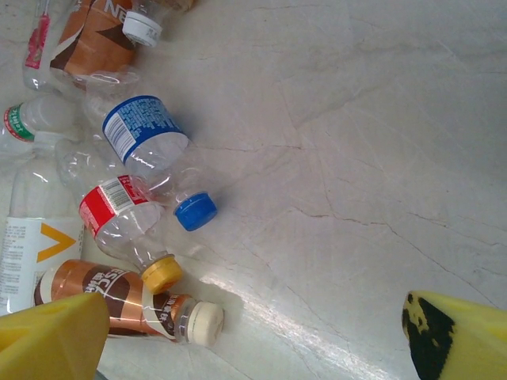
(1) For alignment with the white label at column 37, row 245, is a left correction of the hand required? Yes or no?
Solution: yes
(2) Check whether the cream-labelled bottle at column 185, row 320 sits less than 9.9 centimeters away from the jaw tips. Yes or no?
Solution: no
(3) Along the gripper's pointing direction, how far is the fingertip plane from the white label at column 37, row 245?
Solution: 6.4 inches
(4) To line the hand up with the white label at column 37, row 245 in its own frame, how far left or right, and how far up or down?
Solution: 7.8 inches to the left / 3.8 inches down
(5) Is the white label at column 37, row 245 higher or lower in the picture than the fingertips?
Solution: higher
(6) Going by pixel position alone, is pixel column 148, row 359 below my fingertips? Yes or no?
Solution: yes
